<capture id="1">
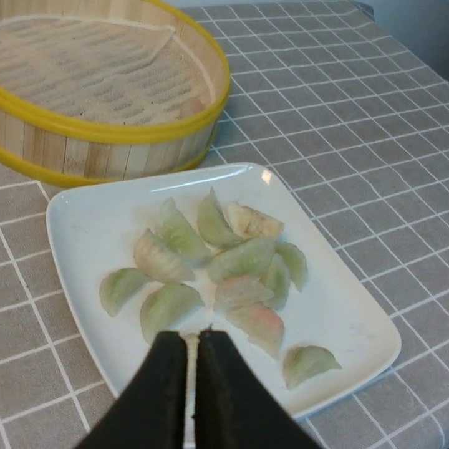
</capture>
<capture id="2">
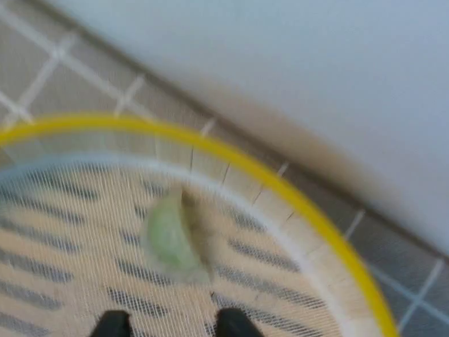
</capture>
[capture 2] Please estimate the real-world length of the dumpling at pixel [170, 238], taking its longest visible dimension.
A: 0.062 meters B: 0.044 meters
B
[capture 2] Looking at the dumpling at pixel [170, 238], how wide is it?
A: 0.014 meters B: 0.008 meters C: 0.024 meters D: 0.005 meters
C
